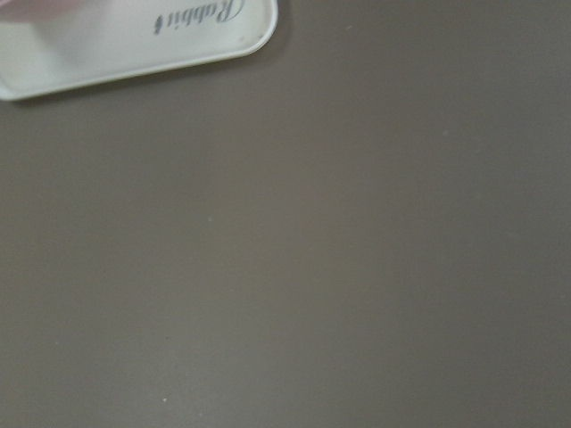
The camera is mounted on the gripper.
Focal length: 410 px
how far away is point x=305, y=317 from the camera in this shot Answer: 0.355m
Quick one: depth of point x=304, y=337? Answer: 0.356m
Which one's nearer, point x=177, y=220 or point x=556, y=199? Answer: point x=556, y=199
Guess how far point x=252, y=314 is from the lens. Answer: 0.366m
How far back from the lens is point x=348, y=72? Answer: 0.334m
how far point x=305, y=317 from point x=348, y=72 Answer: 0.206m
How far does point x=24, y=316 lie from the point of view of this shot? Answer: 0.424m
